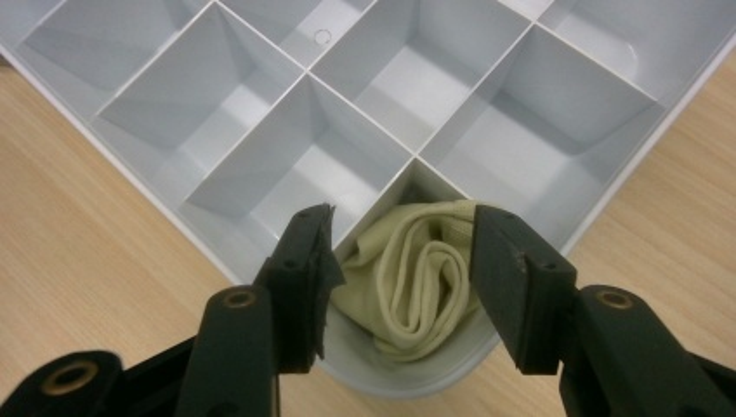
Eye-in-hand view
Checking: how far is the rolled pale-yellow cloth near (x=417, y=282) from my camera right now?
The rolled pale-yellow cloth near (x=417, y=282) sits about 0.141 meters away.

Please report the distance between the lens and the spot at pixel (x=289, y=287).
The spot at pixel (x=289, y=287) sits about 0.071 meters away.

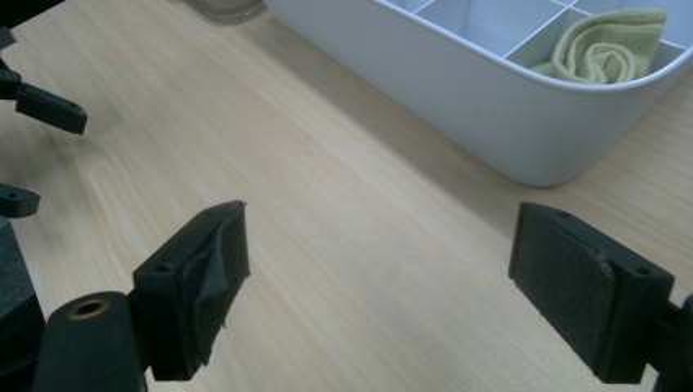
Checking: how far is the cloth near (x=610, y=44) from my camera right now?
The cloth near (x=610, y=44) sits about 0.162 meters away.

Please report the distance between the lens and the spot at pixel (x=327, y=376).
The spot at pixel (x=327, y=376) sits about 0.166 meters away.

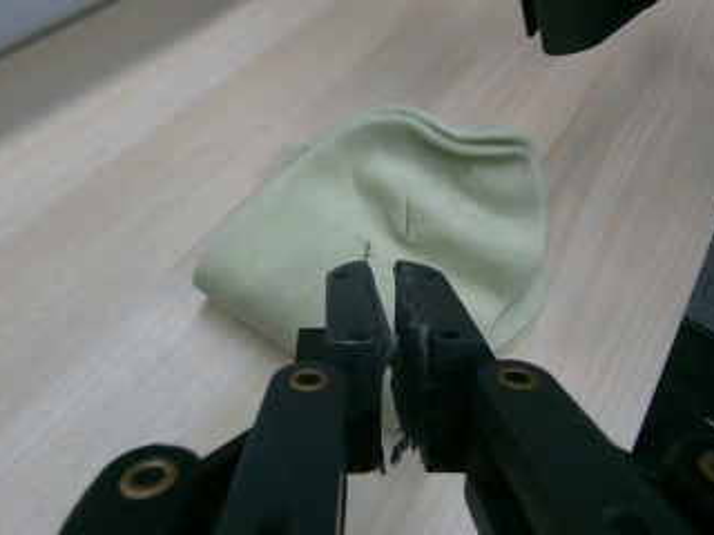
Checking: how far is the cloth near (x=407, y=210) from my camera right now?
The cloth near (x=407, y=210) sits about 0.139 meters away.

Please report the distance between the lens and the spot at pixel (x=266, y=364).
The spot at pixel (x=266, y=364) sits about 0.142 meters away.

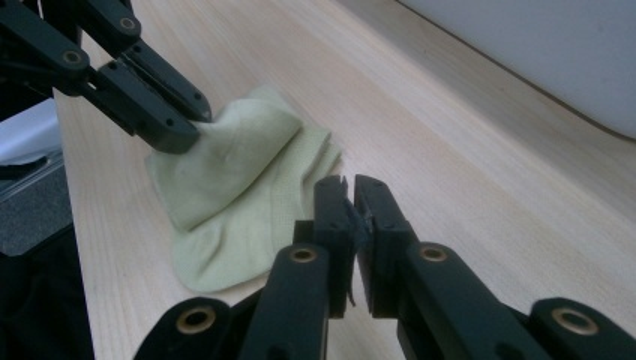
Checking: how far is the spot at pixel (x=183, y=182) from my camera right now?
The spot at pixel (x=183, y=182) sits about 0.160 meters away.

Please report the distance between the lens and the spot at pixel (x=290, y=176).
The spot at pixel (x=290, y=176) sits about 0.155 meters away.

